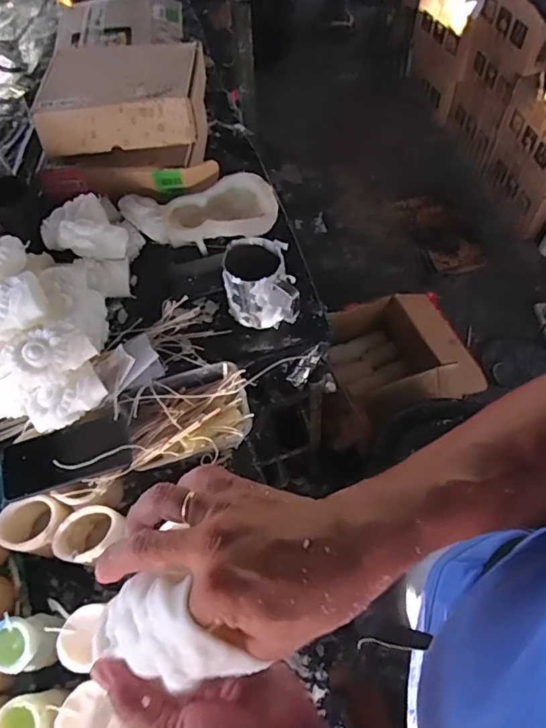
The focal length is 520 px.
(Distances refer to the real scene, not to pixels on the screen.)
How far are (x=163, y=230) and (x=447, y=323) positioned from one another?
87.0cm

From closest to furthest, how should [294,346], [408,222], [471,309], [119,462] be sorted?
1. [119,462]
2. [294,346]
3. [471,309]
4. [408,222]

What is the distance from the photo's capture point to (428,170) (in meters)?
1.77

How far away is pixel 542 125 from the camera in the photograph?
1.47 meters

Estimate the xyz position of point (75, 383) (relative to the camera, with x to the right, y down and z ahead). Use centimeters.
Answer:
(-25.0, 2.4, 65.4)

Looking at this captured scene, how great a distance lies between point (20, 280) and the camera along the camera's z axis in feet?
2.14

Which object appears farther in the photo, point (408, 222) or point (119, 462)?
point (408, 222)

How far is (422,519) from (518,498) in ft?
0.23

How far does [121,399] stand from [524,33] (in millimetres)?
1553

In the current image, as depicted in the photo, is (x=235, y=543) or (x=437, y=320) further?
(x=437, y=320)

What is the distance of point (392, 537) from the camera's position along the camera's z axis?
0.28 m

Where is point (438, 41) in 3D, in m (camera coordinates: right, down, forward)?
(0.559, -1.091, 1.746)

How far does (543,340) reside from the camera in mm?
1498

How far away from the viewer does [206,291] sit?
79.1 centimetres

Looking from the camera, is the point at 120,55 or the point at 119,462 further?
the point at 120,55

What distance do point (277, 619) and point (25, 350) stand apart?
490 mm

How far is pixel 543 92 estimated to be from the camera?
1.46 meters

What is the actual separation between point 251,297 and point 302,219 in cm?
116.3

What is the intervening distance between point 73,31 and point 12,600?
104.1 centimetres

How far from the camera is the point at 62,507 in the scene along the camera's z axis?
626mm

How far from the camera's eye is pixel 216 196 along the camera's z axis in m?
0.82

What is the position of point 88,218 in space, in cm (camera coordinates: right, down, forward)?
(-27.3, -21.5, 76.5)

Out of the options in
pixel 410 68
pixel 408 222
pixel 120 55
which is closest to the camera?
pixel 120 55
